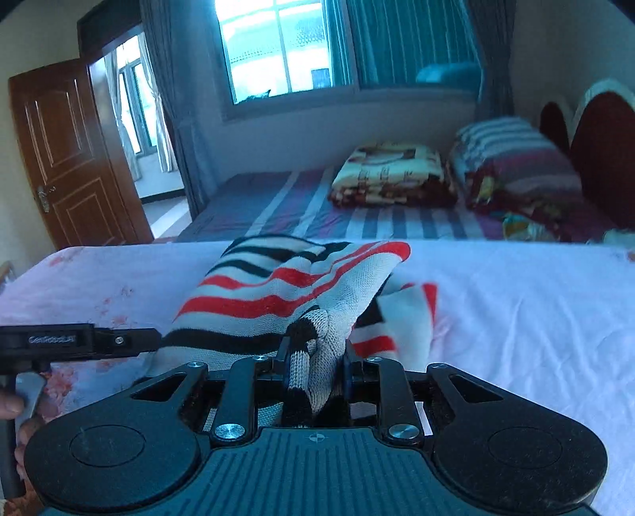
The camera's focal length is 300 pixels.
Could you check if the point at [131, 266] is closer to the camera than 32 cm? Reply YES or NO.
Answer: NO.
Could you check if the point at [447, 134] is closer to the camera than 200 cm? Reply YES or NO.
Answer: YES.
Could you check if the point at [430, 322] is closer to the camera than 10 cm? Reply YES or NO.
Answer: NO.
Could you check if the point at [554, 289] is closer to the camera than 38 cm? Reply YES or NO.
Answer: YES.
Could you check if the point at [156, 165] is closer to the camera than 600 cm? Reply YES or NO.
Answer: YES.
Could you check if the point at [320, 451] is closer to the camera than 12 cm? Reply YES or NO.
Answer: YES.
